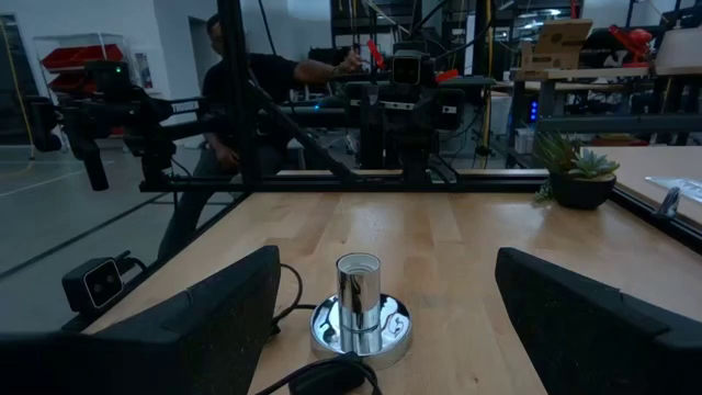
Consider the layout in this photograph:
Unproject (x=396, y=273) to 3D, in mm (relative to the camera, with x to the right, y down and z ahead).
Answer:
(55, 94, 452)

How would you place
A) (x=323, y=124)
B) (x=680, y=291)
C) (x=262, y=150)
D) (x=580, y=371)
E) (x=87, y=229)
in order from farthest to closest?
(x=87, y=229) > (x=323, y=124) > (x=262, y=150) > (x=680, y=291) > (x=580, y=371)

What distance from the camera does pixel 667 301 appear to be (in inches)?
14.66

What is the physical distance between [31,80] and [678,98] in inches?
244.80

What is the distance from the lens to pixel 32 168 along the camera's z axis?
3.790m

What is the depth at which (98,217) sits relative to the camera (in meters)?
2.501

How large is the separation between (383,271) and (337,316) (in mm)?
123

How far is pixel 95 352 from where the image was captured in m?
0.041

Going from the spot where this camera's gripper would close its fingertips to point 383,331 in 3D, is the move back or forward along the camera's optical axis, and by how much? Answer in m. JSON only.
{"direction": "forward", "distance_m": 0.217}

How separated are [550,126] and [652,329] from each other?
2.583 metres

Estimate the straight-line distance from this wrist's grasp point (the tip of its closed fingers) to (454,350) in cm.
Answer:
25.7

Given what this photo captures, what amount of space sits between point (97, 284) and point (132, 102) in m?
0.496

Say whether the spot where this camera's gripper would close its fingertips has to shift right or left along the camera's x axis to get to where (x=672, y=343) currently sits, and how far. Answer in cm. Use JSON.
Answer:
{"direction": "right", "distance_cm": 4.0}

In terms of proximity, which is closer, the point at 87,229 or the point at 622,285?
the point at 622,285

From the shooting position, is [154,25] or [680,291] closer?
[680,291]

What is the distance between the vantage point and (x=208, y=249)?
1.770 ft

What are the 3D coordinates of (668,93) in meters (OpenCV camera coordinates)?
(1.997, -0.667, 2.230)

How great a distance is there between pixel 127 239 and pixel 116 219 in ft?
1.005

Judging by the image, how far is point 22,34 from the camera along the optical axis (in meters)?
4.049

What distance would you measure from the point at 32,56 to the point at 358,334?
562.5 cm

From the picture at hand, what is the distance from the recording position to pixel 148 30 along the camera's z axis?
4.252m

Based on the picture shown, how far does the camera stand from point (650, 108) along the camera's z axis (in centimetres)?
237.4

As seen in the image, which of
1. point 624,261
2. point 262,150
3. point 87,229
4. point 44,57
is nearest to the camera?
point 624,261

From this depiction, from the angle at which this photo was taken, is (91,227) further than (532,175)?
Yes

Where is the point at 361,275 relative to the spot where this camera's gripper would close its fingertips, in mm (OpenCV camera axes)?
(-3, 49, 204)

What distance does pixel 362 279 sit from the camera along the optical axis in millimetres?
314

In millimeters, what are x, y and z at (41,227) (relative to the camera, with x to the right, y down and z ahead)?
(-2098, 191, 2367)
